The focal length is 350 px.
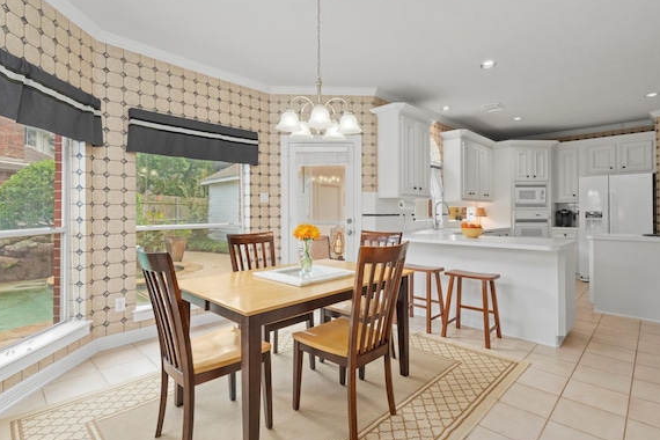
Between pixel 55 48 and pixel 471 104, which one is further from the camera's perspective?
pixel 471 104

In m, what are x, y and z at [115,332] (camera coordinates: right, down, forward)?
(-1.86, 0.98, 3.13)

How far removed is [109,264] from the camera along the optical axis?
3.07 metres

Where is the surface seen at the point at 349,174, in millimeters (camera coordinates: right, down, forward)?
(237, -560, 4249)

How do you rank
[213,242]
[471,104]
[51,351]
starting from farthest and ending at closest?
[471,104] > [213,242] > [51,351]

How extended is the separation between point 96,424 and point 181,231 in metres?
1.90

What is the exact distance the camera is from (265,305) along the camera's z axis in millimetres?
1666

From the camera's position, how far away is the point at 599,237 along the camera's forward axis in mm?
3830

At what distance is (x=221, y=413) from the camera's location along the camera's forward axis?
2077 millimetres

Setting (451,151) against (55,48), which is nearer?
(55,48)

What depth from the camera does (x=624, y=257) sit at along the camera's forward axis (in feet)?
12.2

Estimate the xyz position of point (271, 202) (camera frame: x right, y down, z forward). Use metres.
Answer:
(-0.69, -0.22, 4.18)

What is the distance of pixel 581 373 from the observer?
2465 millimetres

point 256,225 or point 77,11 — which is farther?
point 256,225

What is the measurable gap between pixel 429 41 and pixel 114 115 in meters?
2.80

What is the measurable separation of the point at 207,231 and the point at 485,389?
9.66ft

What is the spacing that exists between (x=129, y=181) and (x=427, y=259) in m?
3.01

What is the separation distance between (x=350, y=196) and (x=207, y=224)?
1.65 m

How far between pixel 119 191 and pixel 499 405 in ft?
10.8

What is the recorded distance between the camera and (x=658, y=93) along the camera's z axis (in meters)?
4.24

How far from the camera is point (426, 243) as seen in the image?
378cm

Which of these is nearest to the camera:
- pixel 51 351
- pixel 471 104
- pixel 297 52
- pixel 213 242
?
pixel 51 351

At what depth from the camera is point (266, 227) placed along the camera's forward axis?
416cm
